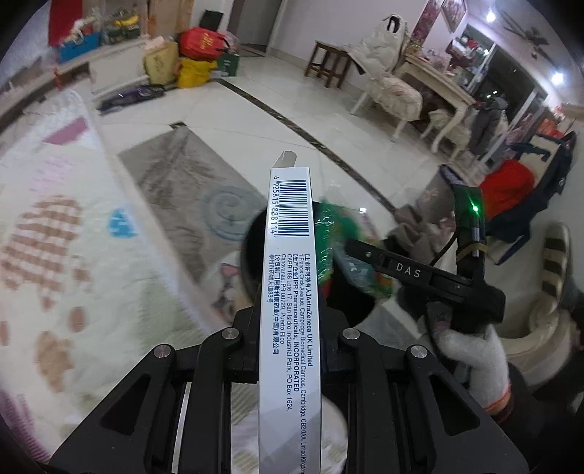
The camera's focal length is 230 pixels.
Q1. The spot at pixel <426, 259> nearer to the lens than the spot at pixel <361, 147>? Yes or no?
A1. Yes

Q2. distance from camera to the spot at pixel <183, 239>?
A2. Roughly 27.3 in.

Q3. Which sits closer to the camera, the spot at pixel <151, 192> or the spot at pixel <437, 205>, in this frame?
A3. Going with the spot at pixel <151, 192>.

